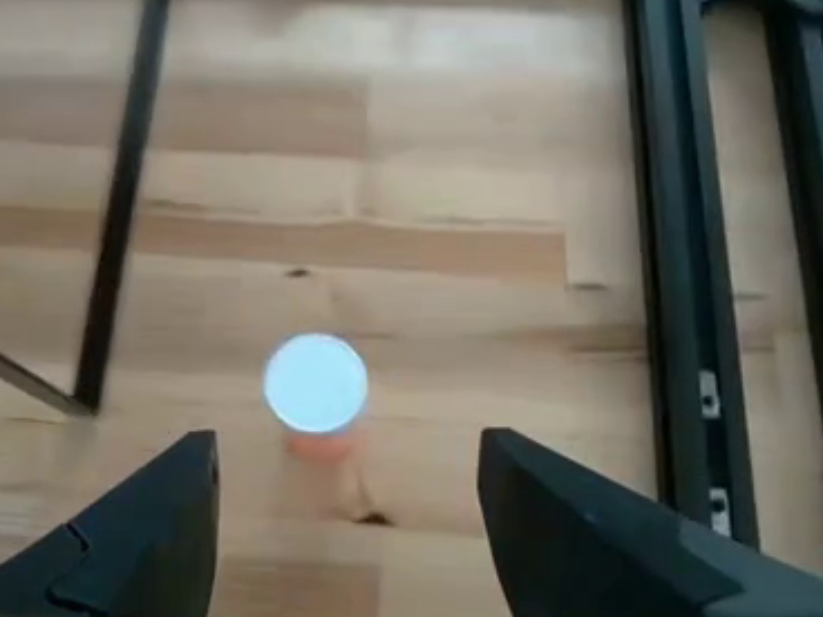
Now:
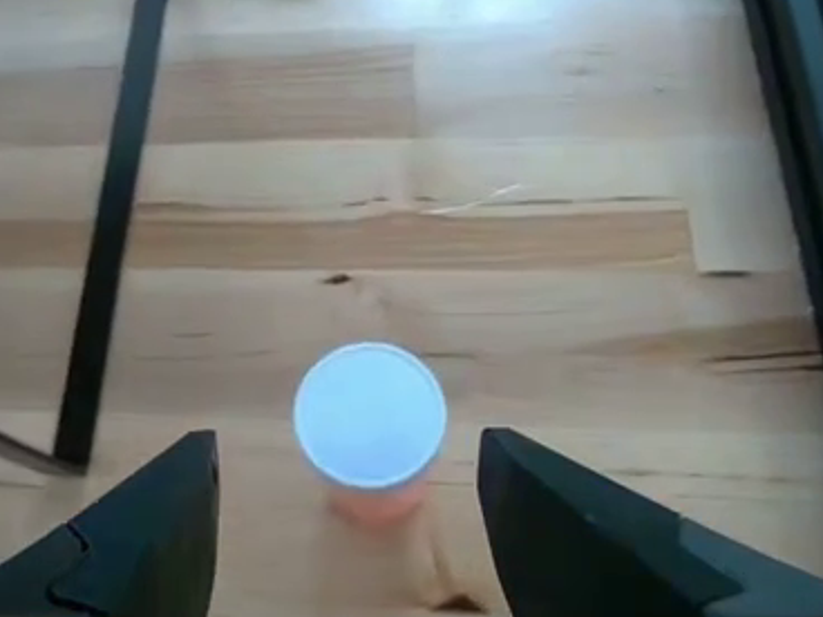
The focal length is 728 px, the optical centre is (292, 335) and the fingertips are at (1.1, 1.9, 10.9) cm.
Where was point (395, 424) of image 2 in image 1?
[334, 390]
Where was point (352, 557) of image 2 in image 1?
[298, 483]
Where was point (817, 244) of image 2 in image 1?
[653, 269]
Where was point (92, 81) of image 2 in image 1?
[104, 91]
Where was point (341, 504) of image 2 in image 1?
[295, 445]
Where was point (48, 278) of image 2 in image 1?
[67, 256]
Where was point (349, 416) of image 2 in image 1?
[304, 384]
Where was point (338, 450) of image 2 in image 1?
[296, 407]
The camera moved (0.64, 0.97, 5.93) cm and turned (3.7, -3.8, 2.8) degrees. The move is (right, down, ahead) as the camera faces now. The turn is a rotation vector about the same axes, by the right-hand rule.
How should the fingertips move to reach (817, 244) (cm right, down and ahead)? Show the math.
In image 1: (653, 269)
Lens distortion: small
Without the rotation = (653, 269) rotated by (-3.7, 3.8, -2.8) degrees = (711, 295)
Shift in x = 711 - 817 = -106 px
Pixels from centre = 711 - 292 = 419 px
Depth = (focal length * move right - pixels from centre * move ahead) / shift = (728 * 0.64 - 419 * 5.93) / (-106) = (465.92 - 2484.67) / (-106) = -2018.75 / (-106) = 19.0 cm
Right of the camera ≈ 13.9 cm
Down from the camera ≈ -2.4 cm
Offset = (right, down, depth) - fingertips = (13.9, -2.4, 19.0) - (1.1, 1.9, 10.9) = (12.8, -4.3, 8.1) cm
If I closed now, would that point be between the fingertips? no
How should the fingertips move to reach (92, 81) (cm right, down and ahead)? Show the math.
In image 1: (104, 91)
Lens distortion: small
Without the rotation = (104, 91) rotated by (-3.7, 3.8, -2.8) degrees = (148, 153)
Shift in y = 153 - 81 = 72 px
Pixels from centre = 153 - 335 = -182 px
Depth = (focal length * move down - pixels from centre * move ahead) / shift = (728 * 0.97 - (-182) * 5.93) / 72 = (706.16 - (-1079.26)) / 72 = 1785.42 / 72 = 24.8 cm
Right of the camera = (x - centre x) * depth / focal length = (92 - 292) * 24.8 / 728 = -6.8 cm
Down from the camera = (y - centre y) * depth / focal length = (81 - 335) * 24.8 / 728 = -8.7 cm
Offset = (right, down, depth) - fingertips = (-6.8, -8.7, 24.8) - (1.1, 1.9, 10.9) = (-7.9, -10.6, 13.9) cm
If I closed now, would that point be between the fingertips? no
